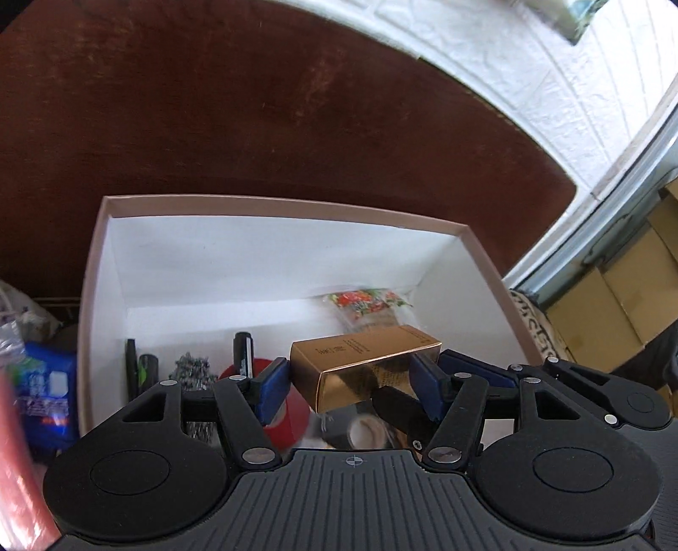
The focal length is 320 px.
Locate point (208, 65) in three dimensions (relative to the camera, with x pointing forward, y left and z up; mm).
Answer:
(113, 69, 107)

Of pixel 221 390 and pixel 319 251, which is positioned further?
pixel 319 251

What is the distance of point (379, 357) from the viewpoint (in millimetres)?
138

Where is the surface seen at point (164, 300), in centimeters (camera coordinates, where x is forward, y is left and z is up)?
(22.1, 15.0, -1.0)

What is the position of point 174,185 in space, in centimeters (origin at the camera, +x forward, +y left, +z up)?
(15.7, 10.4, 6.0)

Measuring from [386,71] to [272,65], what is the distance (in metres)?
0.07

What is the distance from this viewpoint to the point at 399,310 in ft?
1.05

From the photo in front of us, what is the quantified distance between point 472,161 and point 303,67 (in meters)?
0.16

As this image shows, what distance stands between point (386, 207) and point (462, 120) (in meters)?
0.09

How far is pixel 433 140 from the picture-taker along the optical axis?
0.21 m

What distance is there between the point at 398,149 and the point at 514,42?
0.15 meters

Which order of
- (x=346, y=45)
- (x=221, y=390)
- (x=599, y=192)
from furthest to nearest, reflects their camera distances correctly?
(x=599, y=192) > (x=346, y=45) > (x=221, y=390)

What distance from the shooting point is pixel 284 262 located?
24.1 cm

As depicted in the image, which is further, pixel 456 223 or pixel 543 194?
pixel 543 194

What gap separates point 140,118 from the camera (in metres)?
0.12

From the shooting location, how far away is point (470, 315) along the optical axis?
0.947 feet

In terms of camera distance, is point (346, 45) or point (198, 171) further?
point (198, 171)

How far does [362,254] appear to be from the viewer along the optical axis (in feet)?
0.89

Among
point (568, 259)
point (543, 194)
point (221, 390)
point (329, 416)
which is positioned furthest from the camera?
point (568, 259)

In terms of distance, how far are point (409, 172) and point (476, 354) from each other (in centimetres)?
17.8

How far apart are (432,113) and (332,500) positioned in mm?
216

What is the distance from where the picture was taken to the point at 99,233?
0.12m

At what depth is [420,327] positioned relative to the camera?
0.34 metres
